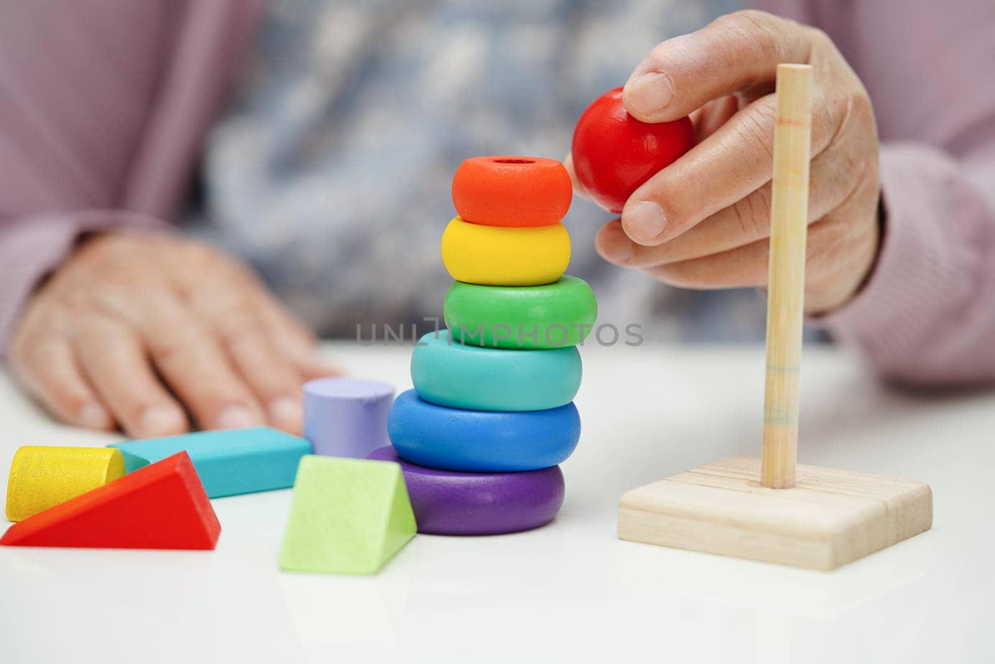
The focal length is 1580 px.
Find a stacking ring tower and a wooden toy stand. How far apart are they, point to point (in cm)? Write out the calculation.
Stacking ring tower: pixel (495, 360), depth ≈ 43.0 cm
Wooden toy stand: pixel (773, 479), depth ≈ 44.0 cm
Offset across the image ≈ 8.4 cm
Depth offset = 44.0 − 43.0 = 1.0 cm
Total distance = √(offset across the image² + depth offset²) = √(8.4² + 1.0²) = 8.5 cm
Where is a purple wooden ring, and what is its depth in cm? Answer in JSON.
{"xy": [479, 497], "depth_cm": 43.3}
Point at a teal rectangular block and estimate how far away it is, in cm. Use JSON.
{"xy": [227, 458], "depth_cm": 47.0}
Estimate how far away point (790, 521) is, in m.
0.414
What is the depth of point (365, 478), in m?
0.418
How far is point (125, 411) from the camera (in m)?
0.542
